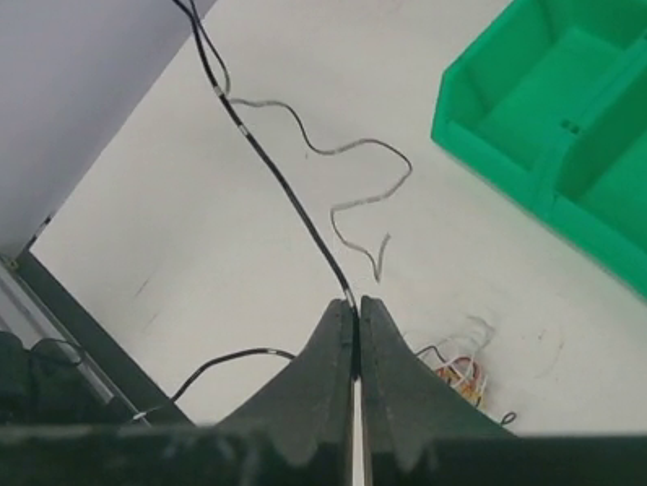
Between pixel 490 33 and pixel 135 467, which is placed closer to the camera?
pixel 135 467

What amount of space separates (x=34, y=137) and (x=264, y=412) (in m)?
0.854

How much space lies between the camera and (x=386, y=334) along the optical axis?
0.391 feet

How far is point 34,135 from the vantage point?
839 mm

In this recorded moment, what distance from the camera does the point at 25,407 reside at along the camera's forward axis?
590mm

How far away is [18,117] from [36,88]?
0.141 ft

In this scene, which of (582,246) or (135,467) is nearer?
(135,467)

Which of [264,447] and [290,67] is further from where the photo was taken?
[290,67]

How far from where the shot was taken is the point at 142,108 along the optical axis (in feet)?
2.697

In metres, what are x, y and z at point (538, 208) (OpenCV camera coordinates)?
(0.165, -0.026, 0.476)

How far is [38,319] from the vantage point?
0.750m

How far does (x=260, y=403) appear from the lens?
0.290ft

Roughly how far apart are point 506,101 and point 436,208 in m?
0.116

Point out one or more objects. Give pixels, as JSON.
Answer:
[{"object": "black wire", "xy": [296, 203]}]

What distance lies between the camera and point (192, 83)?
79.3 cm

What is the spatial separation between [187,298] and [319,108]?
0.789 feet

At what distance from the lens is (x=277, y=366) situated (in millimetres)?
573

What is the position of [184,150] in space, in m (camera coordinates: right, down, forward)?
(-0.161, -0.108, 0.749)
